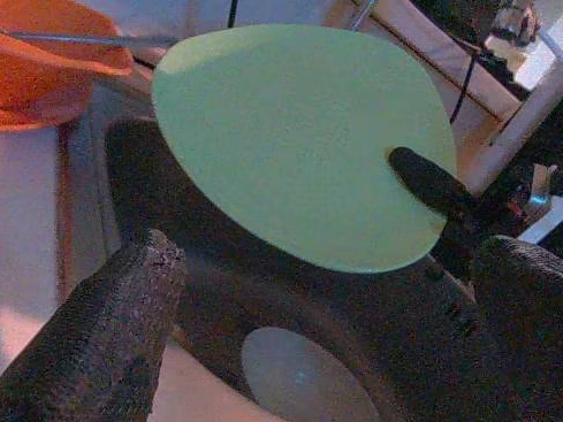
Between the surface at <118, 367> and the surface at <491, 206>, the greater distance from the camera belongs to the surface at <491, 206>.
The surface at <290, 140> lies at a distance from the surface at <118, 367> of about 25.7 cm.
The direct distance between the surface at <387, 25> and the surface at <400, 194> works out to 30.3 cm.
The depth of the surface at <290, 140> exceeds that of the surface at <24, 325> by 14.8 cm.
